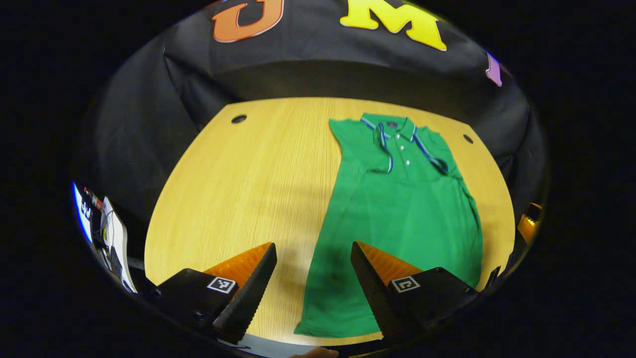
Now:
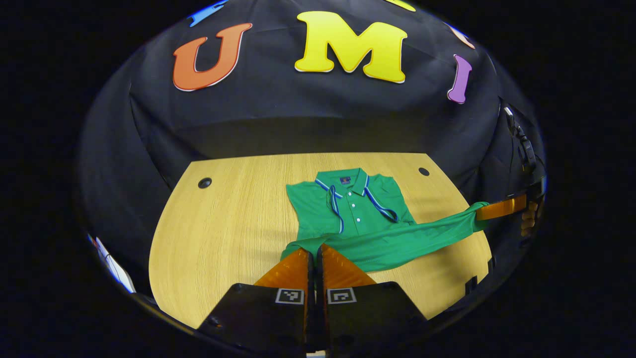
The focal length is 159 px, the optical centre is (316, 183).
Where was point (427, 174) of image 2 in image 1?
[471, 142]
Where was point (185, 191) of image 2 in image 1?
[215, 127]
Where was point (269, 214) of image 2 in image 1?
[308, 146]
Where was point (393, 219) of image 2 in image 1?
[443, 170]
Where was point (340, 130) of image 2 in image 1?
[387, 79]
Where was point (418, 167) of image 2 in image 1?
[463, 134]
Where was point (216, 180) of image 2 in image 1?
[252, 116]
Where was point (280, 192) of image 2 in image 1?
[322, 127]
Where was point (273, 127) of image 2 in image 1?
[318, 69]
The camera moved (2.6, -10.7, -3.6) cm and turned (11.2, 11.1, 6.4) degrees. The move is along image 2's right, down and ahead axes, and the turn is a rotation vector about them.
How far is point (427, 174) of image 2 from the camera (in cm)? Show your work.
Same point in image 1: (471, 142)
Lens distortion: too large to triangulate
Depth by eye ≈ 52.5 cm
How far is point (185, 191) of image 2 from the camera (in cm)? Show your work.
Same point in image 1: (215, 127)
Lens distortion: too large to triangulate
Depth by eye ≈ 40.7 cm
